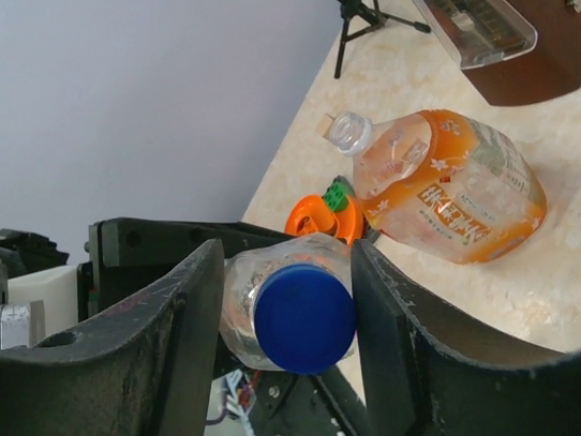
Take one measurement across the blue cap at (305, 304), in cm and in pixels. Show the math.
Actual size ≈ 3.0 cm
Opposite edges: (305, 264), (305, 374)
Size in the image = 374 - 264 = 110 px
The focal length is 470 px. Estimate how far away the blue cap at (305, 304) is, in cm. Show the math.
Depth = focal length × actual size / size in the image = 470 × 3.0 / 110 = 12.8 cm
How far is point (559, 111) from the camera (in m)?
0.417
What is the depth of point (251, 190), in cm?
90.7
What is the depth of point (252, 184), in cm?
90.3
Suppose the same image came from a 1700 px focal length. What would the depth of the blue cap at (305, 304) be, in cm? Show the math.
Depth = focal length × actual size / size in the image = 1700 × 3.0 / 110 = 46.4 cm
